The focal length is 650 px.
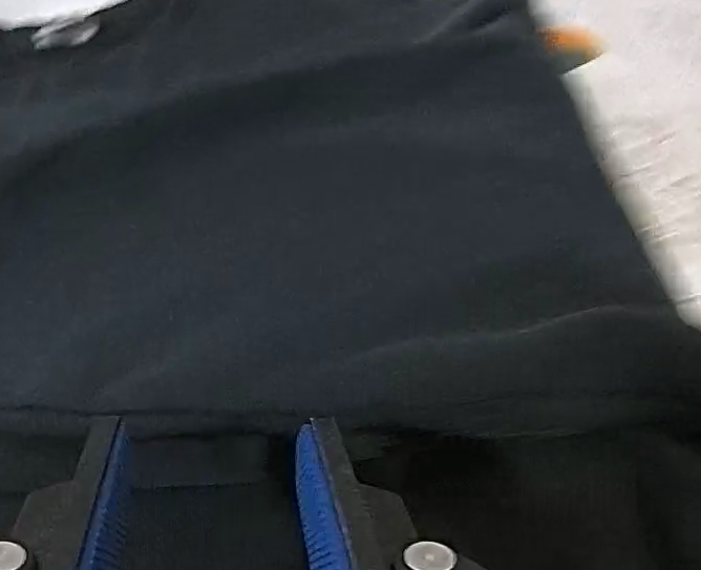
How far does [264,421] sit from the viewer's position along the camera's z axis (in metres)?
0.147

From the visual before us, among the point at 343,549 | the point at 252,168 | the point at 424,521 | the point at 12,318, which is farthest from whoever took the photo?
the point at 252,168

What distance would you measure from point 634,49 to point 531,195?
0.195 m

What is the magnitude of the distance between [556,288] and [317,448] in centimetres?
9.6

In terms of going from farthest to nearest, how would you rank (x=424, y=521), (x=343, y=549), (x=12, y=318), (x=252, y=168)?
1. (x=252, y=168)
2. (x=12, y=318)
3. (x=424, y=521)
4. (x=343, y=549)

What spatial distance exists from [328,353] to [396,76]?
13.0 centimetres

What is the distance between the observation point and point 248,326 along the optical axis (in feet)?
0.542

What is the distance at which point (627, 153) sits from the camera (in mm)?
259

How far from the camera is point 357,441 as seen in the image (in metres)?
0.151

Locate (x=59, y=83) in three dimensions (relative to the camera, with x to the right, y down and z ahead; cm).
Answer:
(-14.6, -10.5, 29.7)

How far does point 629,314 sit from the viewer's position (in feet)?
0.505

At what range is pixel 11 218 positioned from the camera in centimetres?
19.9

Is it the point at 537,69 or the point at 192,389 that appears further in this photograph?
the point at 537,69

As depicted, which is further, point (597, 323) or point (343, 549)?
point (597, 323)

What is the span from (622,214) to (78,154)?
0.186 metres

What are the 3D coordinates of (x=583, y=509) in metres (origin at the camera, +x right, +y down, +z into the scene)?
(0.058, 0.052, 0.142)

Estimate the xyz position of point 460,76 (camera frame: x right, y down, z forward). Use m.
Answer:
(0.046, -0.081, 0.245)

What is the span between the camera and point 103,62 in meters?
0.309

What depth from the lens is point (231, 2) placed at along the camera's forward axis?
13.21 inches

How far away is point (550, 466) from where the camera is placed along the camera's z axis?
15.0 centimetres

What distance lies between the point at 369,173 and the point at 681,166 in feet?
0.478

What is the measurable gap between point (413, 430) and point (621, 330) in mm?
57

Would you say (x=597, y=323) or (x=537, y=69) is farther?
(x=537, y=69)
